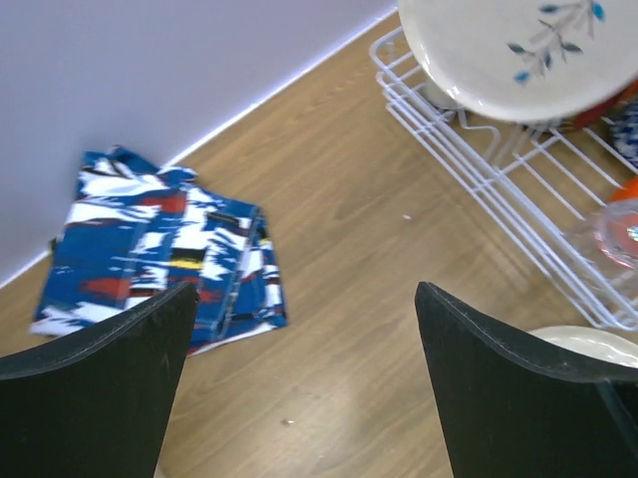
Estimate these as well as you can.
Prompt: Judging by the photo, is the plate at x=516, y=60 more to the left or more to the right than the patterned cloth at x=145, y=231?
a: right
b: left
Response: a

Prompt: Is the plate at x=516, y=60 closer to the camera than the patterned cloth at x=145, y=231? Choose closer if so, farther if not.
a: closer
b: farther
Response: a

Prompt: To place the patterned cloth at x=145, y=231 at the plate at x=516, y=60, would a person move it down or up in the picture?
a: down
b: up
Response: b

